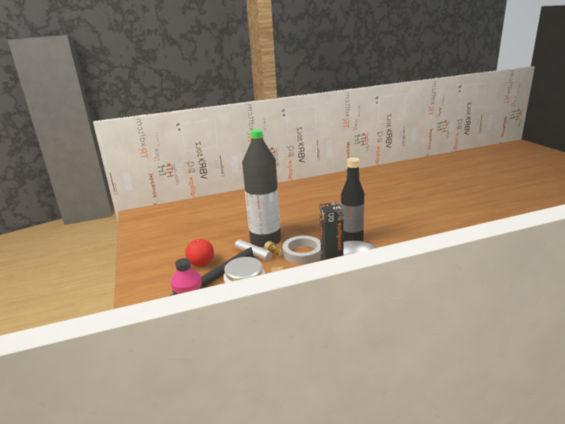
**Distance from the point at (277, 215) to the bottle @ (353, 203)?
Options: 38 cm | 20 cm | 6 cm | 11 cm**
20 cm

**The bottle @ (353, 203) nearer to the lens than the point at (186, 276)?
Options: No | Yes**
No

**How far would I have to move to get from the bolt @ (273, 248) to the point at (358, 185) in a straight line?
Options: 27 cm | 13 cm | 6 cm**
27 cm

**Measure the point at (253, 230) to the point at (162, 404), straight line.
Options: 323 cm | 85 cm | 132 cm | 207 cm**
85 cm

